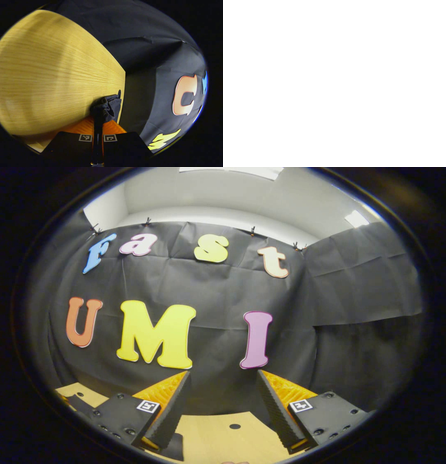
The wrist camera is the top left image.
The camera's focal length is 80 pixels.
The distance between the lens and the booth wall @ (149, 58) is 15 inches.
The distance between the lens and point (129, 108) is 16 inches.
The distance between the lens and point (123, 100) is 17 inches.
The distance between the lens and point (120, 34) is 14 inches.
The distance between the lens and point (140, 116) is 14 inches.
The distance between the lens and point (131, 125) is 15 inches.
